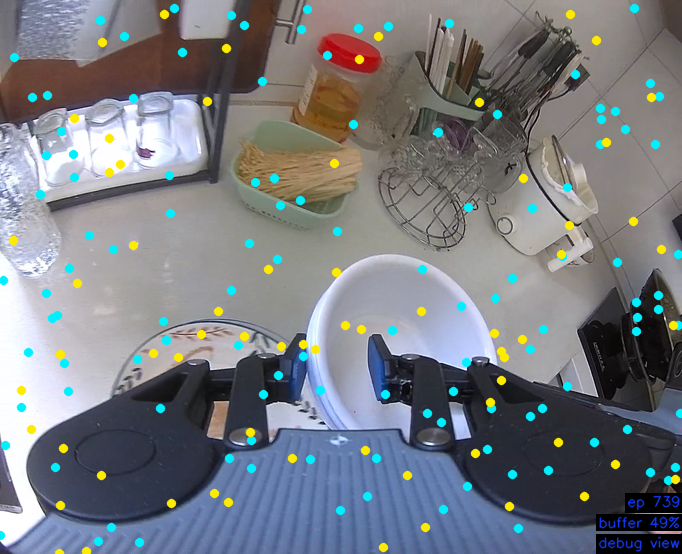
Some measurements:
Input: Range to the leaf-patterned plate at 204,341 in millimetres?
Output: Approx. 252 mm.
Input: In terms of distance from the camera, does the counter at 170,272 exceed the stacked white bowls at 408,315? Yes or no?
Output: Yes.
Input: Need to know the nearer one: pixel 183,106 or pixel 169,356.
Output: Pixel 169,356.
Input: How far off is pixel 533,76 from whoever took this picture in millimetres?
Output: Approx. 481 mm.
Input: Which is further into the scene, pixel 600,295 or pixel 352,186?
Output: Pixel 600,295.
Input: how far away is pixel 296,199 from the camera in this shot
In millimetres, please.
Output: Approx. 367 mm.
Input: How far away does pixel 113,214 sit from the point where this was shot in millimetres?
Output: Approx. 302 mm.
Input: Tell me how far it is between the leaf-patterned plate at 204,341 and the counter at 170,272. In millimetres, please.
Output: Approx. 100 mm.
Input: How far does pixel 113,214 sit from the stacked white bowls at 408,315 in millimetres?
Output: Approx. 339 mm.
